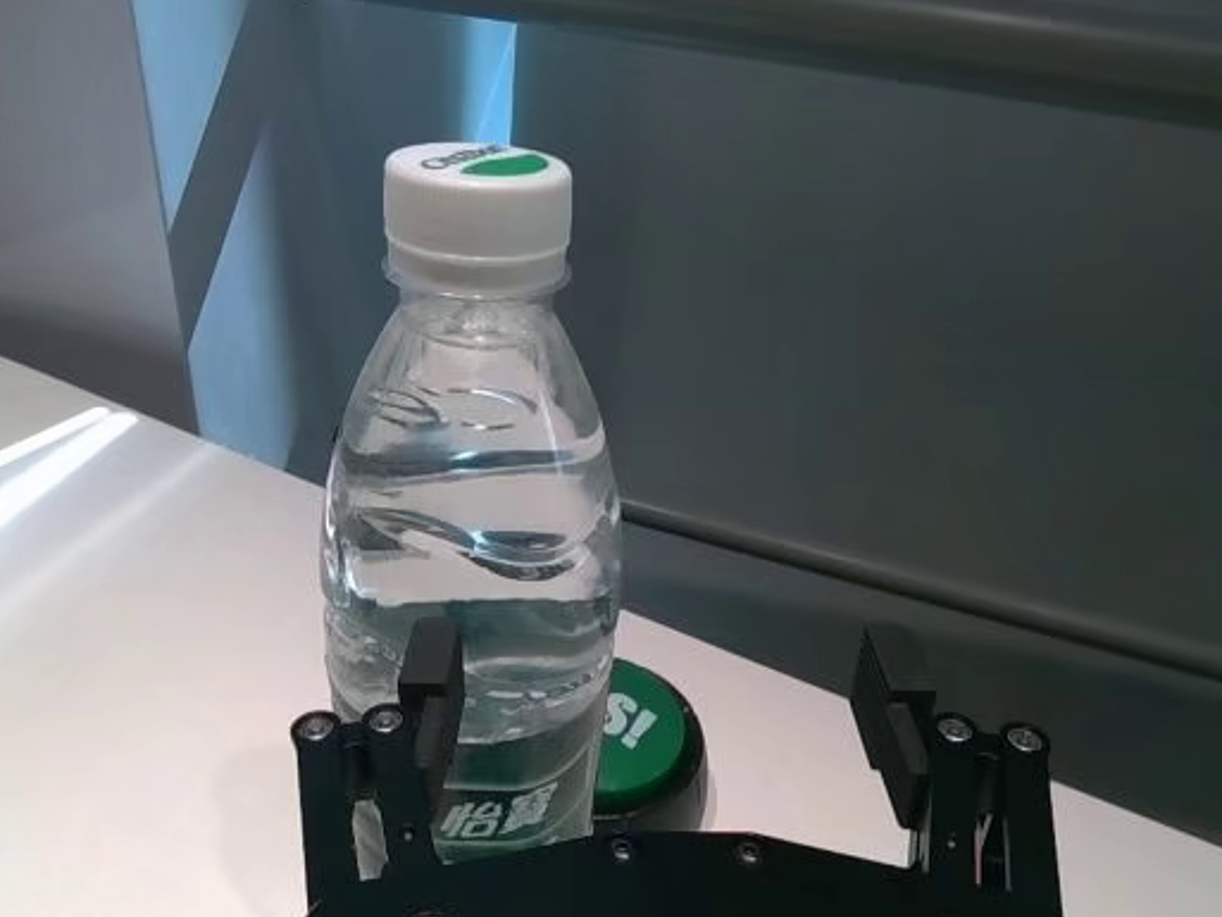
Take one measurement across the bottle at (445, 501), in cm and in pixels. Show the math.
Actual size ≈ 5.2 cm
Edges: (325, 501), (618, 501)
Apparent size = 618 - 325 = 293 px
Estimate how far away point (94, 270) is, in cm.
54.6
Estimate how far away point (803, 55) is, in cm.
50.1
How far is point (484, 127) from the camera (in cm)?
82.8
